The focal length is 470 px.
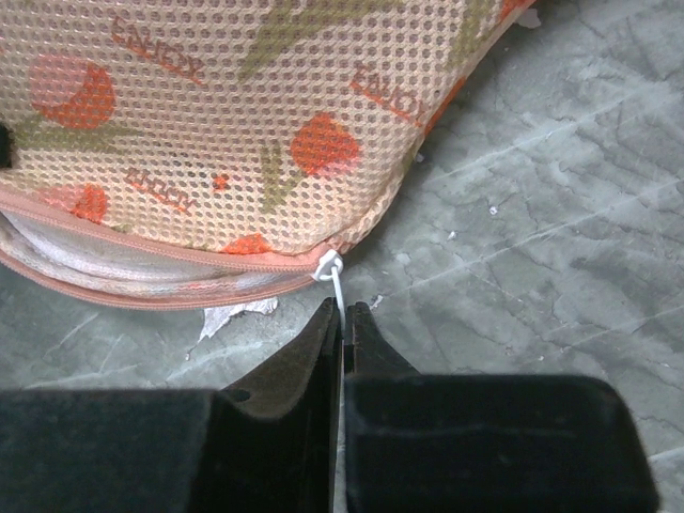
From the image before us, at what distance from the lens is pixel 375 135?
12.5cm

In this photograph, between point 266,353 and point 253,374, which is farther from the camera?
point 266,353

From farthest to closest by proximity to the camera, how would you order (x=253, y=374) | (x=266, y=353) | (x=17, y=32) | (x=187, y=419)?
(x=266, y=353)
(x=17, y=32)
(x=253, y=374)
(x=187, y=419)

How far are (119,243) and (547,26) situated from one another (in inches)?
5.67

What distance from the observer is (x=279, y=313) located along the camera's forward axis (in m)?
0.161

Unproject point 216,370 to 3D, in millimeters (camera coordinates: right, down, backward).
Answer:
(-45, 41, -168)

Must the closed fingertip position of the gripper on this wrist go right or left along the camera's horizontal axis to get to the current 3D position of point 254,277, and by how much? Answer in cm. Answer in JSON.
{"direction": "left", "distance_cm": 2.9}

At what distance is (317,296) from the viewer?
157mm

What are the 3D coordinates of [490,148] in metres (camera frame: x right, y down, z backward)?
(0.046, -0.034, -0.142)

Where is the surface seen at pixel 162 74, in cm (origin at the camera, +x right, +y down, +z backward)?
(-4.6, -4.7, -12.2)

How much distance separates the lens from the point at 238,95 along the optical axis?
4.84 inches

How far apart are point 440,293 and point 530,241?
1.27 inches

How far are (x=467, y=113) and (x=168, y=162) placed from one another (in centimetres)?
9.1

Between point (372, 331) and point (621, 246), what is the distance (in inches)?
3.27

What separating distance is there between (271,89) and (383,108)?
30 mm

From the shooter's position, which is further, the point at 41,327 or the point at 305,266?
the point at 41,327

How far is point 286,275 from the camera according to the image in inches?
5.74

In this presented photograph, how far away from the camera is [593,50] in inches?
5.28

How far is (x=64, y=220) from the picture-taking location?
0.139 meters

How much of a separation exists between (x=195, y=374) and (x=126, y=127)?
0.088 m

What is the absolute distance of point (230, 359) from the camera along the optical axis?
0.545ft

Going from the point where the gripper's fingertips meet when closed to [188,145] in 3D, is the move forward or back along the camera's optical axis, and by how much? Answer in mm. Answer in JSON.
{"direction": "back", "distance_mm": 18}

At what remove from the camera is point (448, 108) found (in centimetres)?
14.5

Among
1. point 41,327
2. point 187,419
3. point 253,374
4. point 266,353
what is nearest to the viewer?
point 187,419

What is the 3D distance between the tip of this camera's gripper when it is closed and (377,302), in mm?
11

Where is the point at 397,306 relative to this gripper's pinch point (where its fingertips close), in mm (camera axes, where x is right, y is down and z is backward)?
(16, -2, -2)

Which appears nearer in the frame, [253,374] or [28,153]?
[253,374]
